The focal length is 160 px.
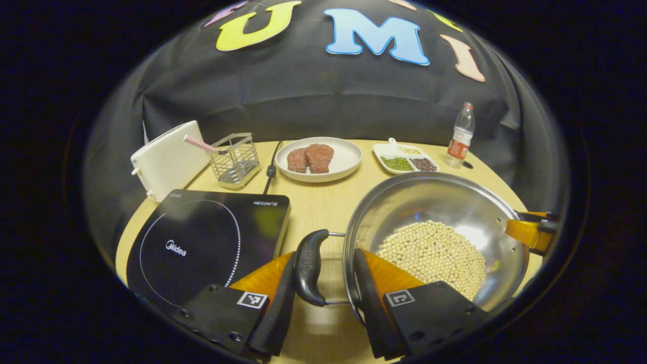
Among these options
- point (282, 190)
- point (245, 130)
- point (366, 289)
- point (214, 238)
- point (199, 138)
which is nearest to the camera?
point (366, 289)

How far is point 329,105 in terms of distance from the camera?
466 millimetres

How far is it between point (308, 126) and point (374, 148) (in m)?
0.241

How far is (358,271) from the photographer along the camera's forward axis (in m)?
0.107

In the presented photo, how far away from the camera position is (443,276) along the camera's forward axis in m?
0.135

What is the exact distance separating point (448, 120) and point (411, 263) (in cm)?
61.7

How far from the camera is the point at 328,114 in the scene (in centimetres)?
48.6

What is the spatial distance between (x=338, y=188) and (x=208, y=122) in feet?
1.925

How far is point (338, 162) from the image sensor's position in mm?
389

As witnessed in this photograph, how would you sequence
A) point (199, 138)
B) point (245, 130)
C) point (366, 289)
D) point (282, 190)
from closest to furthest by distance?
point (366, 289) < point (282, 190) < point (199, 138) < point (245, 130)

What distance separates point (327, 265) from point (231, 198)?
177 millimetres

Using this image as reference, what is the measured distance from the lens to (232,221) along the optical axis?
0.181 m

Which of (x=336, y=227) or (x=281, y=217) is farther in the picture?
(x=336, y=227)

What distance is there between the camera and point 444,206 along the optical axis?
21.3 cm

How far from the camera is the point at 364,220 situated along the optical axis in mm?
167

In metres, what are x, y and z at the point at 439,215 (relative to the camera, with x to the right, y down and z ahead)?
(0.192, 0.059, 0.215)

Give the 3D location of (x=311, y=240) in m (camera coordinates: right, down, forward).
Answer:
(-0.011, 0.058, 0.136)

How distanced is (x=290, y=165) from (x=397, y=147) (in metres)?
0.312

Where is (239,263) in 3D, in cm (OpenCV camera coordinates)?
(-8.9, 9.5, 13.4)

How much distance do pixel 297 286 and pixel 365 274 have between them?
0.168ft

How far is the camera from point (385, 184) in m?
0.191

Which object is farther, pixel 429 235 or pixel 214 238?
pixel 429 235

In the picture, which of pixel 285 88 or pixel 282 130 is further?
pixel 282 130
